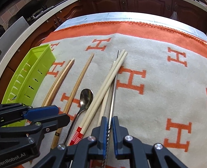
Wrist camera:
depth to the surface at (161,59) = 15.4 cm
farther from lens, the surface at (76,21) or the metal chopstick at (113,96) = the surface at (76,21)
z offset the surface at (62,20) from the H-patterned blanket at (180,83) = 39.7 cm
